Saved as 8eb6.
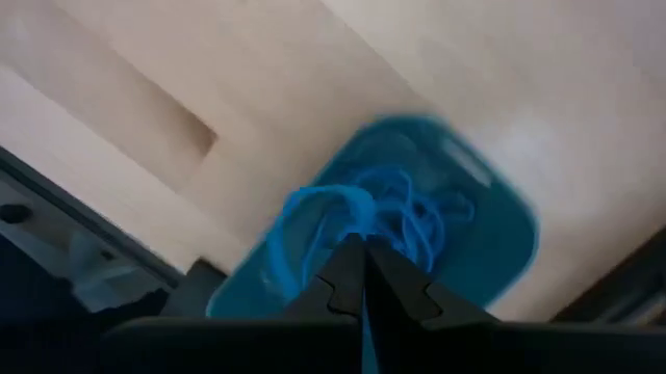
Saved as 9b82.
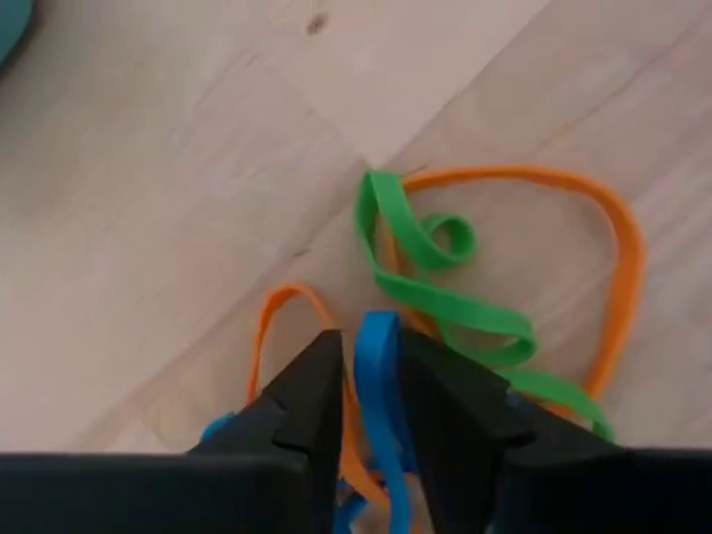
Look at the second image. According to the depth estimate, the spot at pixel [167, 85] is 121 millimetres from the camera.
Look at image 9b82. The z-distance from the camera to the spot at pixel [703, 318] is 115 millimetres.
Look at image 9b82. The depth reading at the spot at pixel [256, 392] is 122 millimetres.
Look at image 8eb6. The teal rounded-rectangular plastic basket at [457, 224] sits 200 millimetres from the camera.
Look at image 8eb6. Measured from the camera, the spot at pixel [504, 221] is 173 millimetres away.
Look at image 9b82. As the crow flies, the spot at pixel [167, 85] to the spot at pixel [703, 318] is 141 millimetres.
